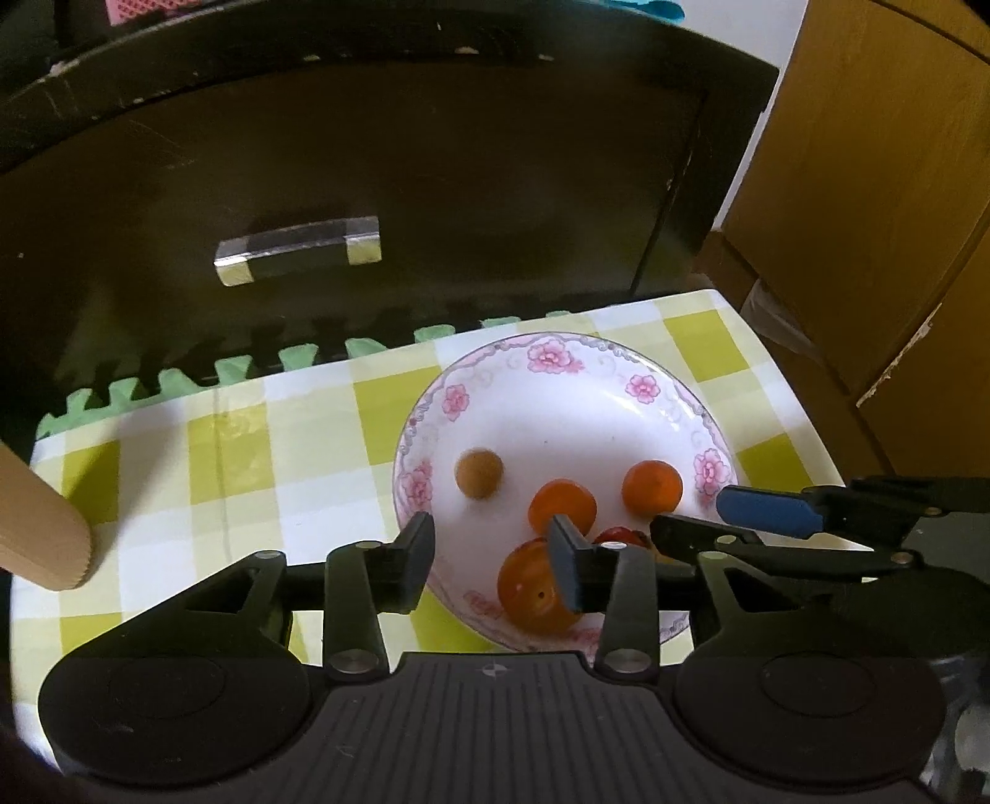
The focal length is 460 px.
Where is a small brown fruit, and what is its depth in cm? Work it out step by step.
Location: (477, 474)
Opposite edges: (479, 448), (479, 500)
Span in pixels = 500 - 448 = 52 px
Physical span ≈ 2.8 cm
Depth = focal length × physical span / span in pixels = 460 × 2.8 / 52 = 24.8 cm
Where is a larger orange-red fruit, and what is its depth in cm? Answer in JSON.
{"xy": [529, 591], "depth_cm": 18.3}
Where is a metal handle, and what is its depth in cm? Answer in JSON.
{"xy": [297, 251], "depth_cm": 21.0}
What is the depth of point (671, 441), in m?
0.259
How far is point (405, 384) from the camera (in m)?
0.278
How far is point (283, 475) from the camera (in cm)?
23.9
